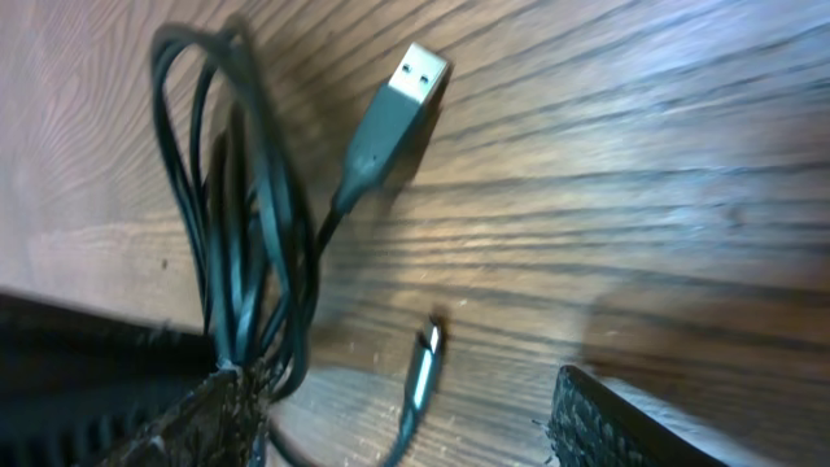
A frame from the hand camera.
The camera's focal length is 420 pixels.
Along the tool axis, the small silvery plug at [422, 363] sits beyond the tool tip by 0.036 m.
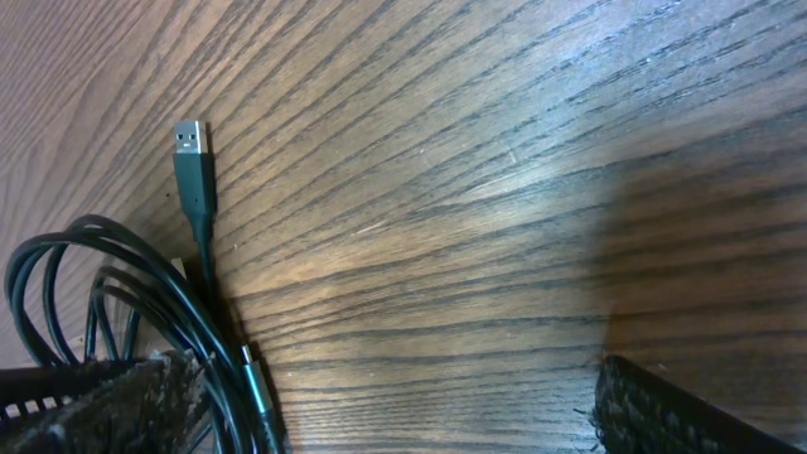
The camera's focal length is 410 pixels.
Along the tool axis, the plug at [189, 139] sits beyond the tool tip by 0.090 m.
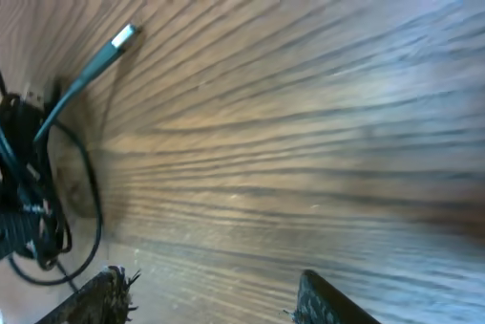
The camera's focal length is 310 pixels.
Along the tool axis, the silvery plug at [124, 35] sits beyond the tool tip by 0.121 m.
